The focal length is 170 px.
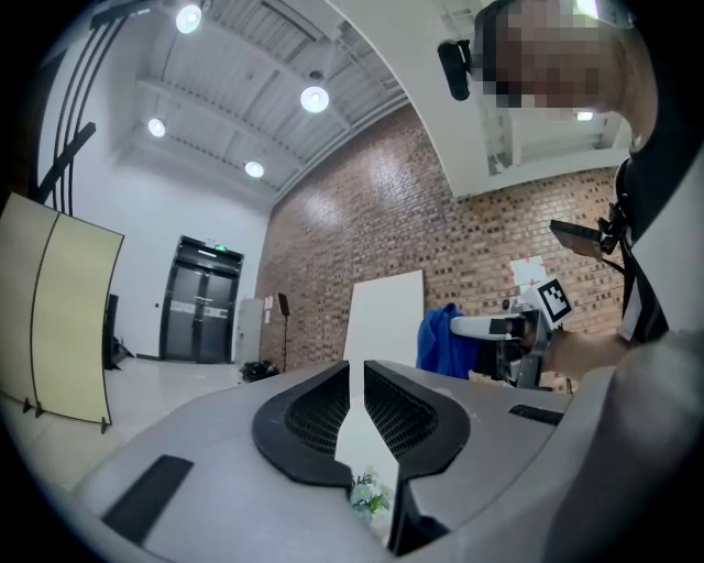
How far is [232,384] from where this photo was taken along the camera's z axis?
7.977 feet

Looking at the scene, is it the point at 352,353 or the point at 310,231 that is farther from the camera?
the point at 310,231

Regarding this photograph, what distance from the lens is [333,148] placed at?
147.74 inches

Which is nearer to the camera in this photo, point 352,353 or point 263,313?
point 352,353

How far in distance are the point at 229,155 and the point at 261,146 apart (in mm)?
1185

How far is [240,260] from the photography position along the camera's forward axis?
14.659ft

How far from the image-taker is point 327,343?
230.4cm

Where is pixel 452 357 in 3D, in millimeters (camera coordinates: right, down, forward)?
(126, 103, 190)

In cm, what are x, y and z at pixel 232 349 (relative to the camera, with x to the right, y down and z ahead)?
(-353.4, 198.6, 391.5)

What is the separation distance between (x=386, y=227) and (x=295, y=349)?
2.525m

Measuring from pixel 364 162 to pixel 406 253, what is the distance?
219.9cm

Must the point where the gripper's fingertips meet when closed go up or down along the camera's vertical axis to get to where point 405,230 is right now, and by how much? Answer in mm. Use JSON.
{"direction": "up", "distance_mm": 653}

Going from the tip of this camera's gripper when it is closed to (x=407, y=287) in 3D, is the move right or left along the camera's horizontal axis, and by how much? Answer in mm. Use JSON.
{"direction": "right", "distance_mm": 523}

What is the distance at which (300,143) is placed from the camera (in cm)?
388.4

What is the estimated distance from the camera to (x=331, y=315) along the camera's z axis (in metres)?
2.374

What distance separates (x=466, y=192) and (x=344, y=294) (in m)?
1.949

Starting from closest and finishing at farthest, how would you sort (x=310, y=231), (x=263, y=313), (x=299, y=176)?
(x=310, y=231) → (x=263, y=313) → (x=299, y=176)

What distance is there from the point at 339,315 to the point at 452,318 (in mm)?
2158

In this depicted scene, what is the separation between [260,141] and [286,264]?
12.038ft

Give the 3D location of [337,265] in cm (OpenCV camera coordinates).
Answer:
(-29.8, -21.9, 254.3)

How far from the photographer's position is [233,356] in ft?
12.717

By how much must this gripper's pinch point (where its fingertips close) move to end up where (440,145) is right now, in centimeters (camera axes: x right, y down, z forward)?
(69.1, -117.3, 96.9)

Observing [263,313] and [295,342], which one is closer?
[295,342]

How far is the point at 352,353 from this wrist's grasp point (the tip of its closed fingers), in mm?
1846

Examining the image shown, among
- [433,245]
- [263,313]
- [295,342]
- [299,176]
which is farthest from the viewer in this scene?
[299,176]

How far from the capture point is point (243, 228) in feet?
15.041

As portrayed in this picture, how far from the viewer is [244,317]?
11.960 ft
